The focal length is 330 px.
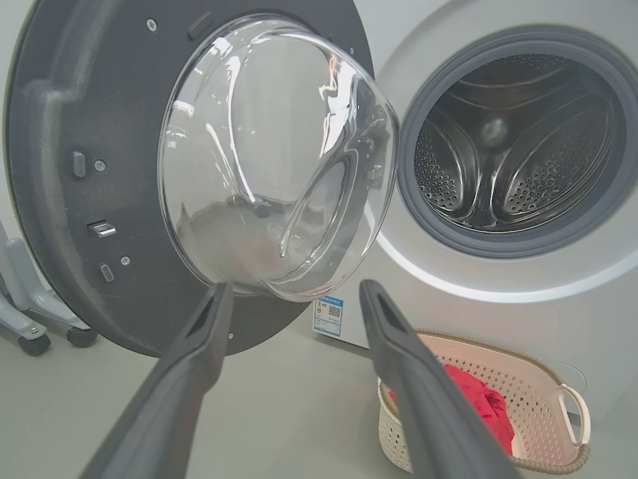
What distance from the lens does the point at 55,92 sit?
0.547 ft

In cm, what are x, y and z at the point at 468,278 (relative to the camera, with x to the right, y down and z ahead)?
(26.3, 7.0, 59.1)

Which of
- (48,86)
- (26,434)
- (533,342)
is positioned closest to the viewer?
(48,86)

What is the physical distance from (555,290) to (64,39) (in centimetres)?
66.9

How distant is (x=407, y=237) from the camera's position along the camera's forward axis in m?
0.605

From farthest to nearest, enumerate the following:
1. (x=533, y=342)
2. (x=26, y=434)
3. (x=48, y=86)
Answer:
1. (x=533, y=342)
2. (x=26, y=434)
3. (x=48, y=86)

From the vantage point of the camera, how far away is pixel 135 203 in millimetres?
223

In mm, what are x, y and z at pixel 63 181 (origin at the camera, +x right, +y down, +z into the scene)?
(-155, -35, 181)

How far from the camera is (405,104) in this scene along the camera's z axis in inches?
20.90

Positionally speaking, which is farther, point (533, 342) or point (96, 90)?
point (533, 342)

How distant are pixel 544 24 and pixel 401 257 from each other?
0.385 metres

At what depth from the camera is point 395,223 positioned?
601mm

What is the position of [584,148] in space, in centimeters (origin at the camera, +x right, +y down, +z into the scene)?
(37.8, -13.0, 48.7)

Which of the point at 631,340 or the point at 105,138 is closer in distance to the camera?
the point at 105,138

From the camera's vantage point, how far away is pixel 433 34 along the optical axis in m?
0.476

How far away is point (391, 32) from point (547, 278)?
453mm

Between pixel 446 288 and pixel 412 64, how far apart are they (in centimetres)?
37.7

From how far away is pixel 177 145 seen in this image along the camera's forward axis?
0.232 meters

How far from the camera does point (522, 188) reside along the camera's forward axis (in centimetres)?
56.7

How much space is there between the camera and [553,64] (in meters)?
0.450

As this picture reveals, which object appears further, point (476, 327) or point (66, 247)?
point (476, 327)

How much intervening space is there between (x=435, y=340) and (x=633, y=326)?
0.289m

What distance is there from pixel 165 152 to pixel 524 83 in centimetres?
49.0
